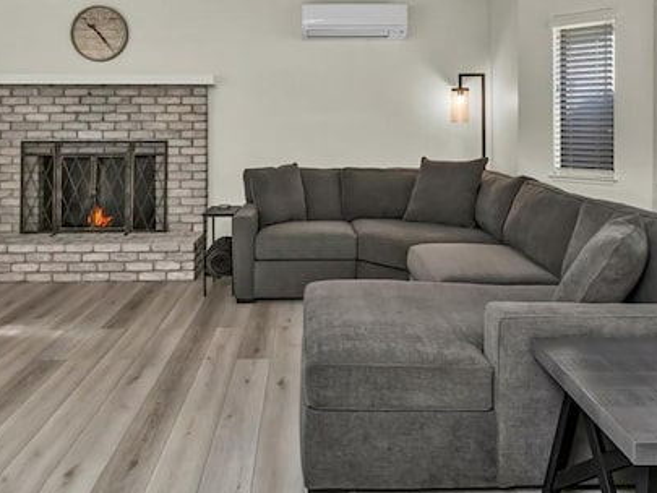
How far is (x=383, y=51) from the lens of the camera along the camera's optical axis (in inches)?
230

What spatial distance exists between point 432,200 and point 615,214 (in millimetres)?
2453

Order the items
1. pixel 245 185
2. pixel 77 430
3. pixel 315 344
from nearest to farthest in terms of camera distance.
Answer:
pixel 315 344 → pixel 77 430 → pixel 245 185

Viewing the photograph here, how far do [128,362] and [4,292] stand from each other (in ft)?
6.94

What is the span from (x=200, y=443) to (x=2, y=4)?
16.0 feet

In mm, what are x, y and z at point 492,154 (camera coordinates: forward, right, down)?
(5903, 1466, -822)

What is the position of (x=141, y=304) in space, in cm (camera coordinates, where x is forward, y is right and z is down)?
(467, -131, 40)

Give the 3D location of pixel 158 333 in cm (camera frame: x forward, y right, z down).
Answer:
(398, -101, 51)

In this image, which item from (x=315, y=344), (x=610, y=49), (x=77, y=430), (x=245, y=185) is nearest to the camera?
(x=315, y=344)

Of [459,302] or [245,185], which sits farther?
[245,185]

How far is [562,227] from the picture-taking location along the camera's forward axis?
11.4 ft

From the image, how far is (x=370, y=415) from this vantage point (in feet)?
6.95

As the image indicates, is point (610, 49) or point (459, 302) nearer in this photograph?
point (459, 302)

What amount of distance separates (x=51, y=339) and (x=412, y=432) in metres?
2.52

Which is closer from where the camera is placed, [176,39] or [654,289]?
[654,289]

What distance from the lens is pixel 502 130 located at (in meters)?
5.61

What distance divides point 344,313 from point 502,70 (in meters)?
3.73

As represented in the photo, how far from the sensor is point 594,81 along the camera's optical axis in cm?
466

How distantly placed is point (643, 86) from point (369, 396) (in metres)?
3.35

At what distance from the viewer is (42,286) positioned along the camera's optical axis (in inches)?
206

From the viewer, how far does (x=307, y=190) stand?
5464mm

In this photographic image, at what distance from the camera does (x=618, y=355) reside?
1875 millimetres

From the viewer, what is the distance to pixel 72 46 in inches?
227
